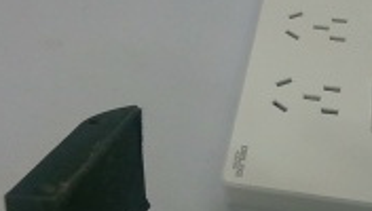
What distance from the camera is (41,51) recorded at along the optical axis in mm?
288

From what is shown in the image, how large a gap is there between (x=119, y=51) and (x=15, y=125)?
2.68 inches

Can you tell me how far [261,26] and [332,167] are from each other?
0.09 meters

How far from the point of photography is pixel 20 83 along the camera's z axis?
27.7 cm

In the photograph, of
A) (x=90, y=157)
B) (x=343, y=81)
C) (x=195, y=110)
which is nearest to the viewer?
(x=90, y=157)

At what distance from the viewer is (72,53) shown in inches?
11.13

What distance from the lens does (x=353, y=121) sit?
199 mm

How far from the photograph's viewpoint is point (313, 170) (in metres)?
0.19

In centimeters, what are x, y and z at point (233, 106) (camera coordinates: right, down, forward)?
(2.6, 0.1, 24.4)

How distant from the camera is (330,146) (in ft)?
0.64

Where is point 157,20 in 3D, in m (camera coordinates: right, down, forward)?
(-0.016, -0.052, 0.288)

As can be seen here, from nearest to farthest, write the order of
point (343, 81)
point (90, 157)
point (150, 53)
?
point (90, 157) < point (343, 81) < point (150, 53)

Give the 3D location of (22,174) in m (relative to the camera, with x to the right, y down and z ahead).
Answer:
(-0.079, 0.034, 0.244)

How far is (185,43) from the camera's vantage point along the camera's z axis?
0.27 m

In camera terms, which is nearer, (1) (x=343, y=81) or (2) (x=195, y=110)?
(1) (x=343, y=81)

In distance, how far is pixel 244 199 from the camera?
20.3 cm

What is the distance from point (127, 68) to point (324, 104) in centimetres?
11.7

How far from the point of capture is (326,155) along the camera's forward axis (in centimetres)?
19.3

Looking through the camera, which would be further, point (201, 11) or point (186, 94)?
point (201, 11)

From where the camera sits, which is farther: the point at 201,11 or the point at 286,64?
the point at 201,11

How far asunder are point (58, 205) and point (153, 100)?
187 millimetres

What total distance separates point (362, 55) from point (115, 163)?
0.17 metres

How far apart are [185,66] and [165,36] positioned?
26mm
